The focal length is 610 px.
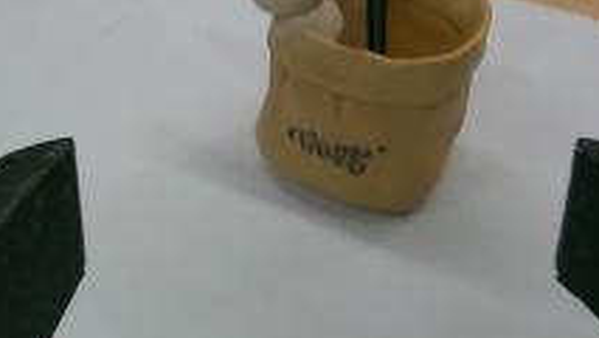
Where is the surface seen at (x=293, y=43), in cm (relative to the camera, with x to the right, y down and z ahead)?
(-0.2, -4.2, 20.4)

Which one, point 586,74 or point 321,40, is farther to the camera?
point 586,74

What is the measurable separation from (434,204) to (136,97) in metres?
0.152

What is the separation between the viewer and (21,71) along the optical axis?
0.312m

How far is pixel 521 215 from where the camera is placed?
0.248 metres

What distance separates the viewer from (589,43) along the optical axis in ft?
1.081

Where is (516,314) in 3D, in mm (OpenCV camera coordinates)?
(74, 50, 218)

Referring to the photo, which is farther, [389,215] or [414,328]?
[389,215]

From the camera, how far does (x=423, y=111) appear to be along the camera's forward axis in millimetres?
208

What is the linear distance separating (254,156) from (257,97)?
4.1 cm

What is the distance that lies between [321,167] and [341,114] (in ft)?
0.093

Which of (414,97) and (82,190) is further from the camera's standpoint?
(82,190)

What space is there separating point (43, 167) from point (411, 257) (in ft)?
0.566

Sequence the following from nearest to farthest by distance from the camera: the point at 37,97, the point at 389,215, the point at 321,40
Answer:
the point at 321,40
the point at 389,215
the point at 37,97

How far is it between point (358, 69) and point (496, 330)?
10.0cm

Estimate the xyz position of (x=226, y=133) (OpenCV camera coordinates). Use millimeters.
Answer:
(-34, -16, 279)

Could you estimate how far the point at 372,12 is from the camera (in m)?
0.224

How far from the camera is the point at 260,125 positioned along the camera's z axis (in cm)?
25.2

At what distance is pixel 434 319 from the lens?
21.6 cm

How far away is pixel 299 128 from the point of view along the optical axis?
8.97 inches

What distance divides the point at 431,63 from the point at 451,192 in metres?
0.078

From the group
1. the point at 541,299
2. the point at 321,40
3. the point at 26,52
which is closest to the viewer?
the point at 321,40

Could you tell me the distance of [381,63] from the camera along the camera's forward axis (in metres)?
0.195
